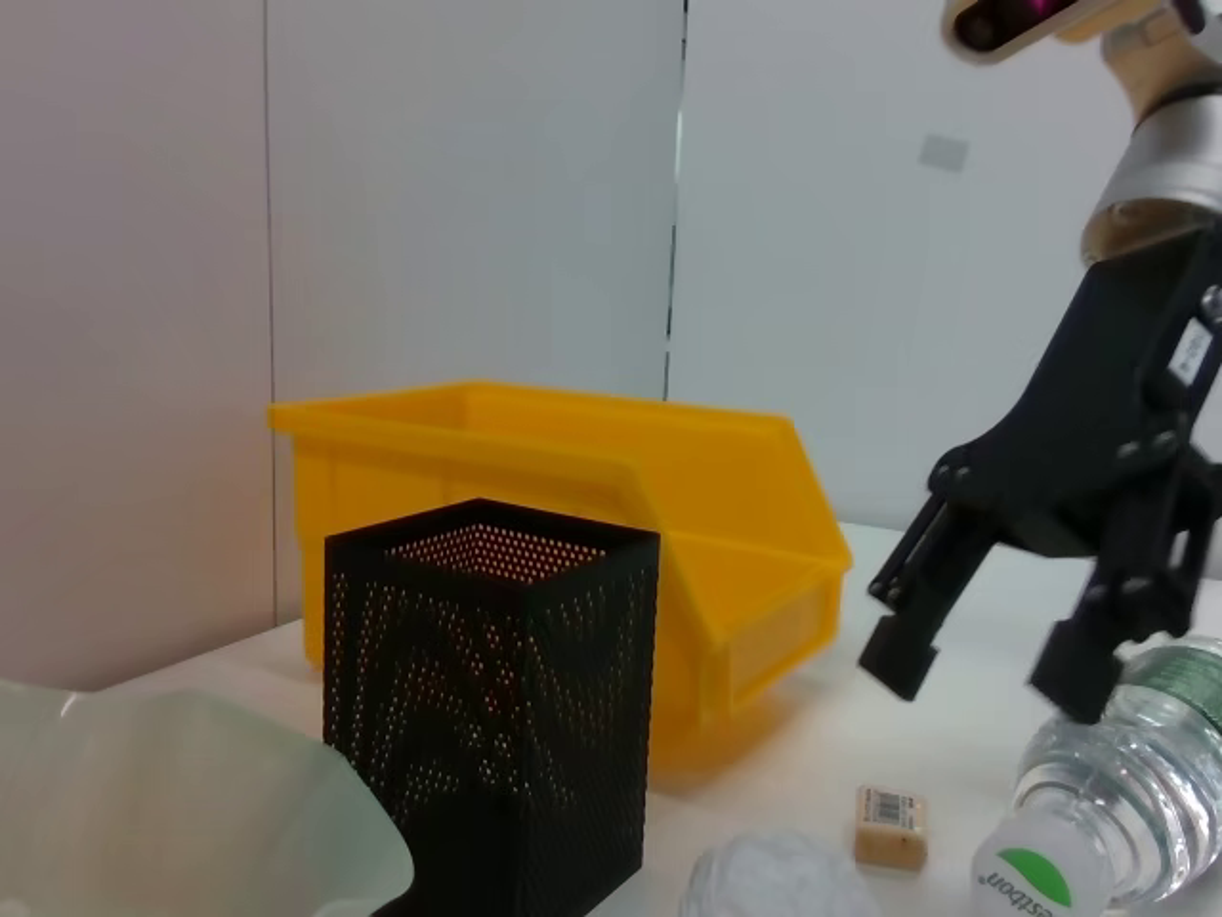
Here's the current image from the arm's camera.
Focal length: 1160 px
(1) I'm curious how wide the small eraser @ (x=892, y=820) is. Measure in centimeters. No need to be exact.
Solution: Around 2 cm, I'd say.
